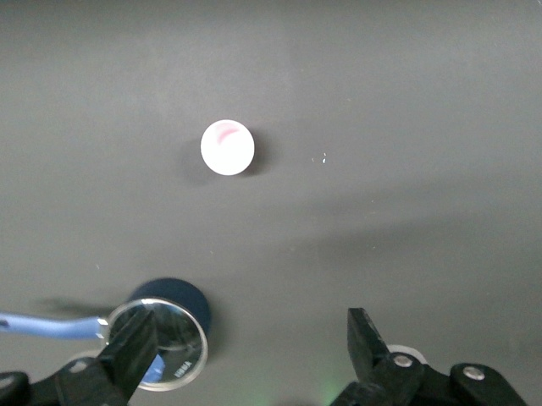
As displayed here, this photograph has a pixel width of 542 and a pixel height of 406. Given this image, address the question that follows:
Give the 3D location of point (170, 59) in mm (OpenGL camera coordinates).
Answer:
(-161, 230, -511)

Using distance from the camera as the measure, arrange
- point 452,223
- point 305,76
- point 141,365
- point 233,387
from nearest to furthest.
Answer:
1. point 141,365
2. point 305,76
3. point 452,223
4. point 233,387

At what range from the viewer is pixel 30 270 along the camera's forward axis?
0.59 metres

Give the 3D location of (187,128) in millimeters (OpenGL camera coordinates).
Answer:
(-141, 129, -537)

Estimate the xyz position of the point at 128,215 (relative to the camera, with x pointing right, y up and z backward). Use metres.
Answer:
(-0.254, -0.015, -0.571)

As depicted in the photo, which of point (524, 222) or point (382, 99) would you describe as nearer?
point (382, 99)

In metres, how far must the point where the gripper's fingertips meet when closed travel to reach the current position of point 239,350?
0.53

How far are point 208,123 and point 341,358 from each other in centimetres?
51.2

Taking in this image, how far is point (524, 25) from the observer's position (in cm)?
50.4

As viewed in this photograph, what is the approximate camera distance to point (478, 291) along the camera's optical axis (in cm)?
61.5

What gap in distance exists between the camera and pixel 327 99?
528mm

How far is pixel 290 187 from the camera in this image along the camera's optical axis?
56.3 centimetres

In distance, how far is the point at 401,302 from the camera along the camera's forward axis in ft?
2.03

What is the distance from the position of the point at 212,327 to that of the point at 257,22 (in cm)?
53.9

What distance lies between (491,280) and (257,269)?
0.44m

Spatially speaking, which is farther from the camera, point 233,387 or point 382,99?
point 233,387

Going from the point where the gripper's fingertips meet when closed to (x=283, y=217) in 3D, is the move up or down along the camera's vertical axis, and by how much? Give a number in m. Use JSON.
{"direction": "up", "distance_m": 0.043}

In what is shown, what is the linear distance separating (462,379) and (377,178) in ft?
1.61

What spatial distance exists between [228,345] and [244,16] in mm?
581

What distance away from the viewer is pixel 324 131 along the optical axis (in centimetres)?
54.0

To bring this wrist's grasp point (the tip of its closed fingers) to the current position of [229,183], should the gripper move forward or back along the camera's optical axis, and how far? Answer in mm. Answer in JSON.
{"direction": "forward", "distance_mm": 396}

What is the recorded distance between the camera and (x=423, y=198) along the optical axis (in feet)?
1.87

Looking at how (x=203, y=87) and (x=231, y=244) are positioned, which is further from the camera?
(x=231, y=244)

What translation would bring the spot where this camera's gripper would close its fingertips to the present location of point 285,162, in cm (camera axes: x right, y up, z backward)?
(3.1, 13.6, -38.8)

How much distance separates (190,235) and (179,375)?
235mm

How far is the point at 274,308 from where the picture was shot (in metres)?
0.62

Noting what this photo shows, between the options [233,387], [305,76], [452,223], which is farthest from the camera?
[233,387]
